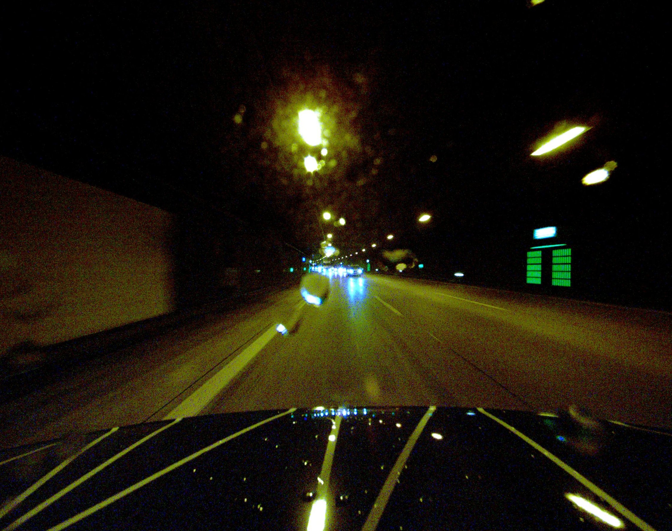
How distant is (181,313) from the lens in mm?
9396

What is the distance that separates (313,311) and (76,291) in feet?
22.1

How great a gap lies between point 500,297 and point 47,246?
48.7 feet

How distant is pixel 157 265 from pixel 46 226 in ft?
10.2

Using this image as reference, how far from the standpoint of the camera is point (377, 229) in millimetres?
24527

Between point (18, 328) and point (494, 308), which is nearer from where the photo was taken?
point (18, 328)

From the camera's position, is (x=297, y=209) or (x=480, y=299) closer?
(x=480, y=299)

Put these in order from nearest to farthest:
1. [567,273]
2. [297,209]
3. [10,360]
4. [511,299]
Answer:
[10,360] < [511,299] < [567,273] < [297,209]

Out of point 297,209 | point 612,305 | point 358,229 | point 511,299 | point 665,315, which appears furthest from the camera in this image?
point 358,229

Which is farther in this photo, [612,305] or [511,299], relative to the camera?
[511,299]

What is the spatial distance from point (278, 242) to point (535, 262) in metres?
19.1

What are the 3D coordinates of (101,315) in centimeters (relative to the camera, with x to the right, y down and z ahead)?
(-533, 115, 627)

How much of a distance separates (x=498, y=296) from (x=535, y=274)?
3.61 metres

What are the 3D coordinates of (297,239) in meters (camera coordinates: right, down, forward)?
(-4.62, -3.22, 33.55)

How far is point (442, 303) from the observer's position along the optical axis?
36.4 feet

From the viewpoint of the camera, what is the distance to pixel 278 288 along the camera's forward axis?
70.5 ft

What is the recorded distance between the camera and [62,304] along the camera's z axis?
5415 mm

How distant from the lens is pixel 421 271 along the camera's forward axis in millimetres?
33837

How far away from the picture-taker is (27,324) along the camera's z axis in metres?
4.83

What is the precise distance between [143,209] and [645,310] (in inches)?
593

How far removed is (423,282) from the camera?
77.3ft

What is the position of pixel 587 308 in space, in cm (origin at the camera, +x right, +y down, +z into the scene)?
(824, 140, 862)

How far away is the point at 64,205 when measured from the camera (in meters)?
5.51
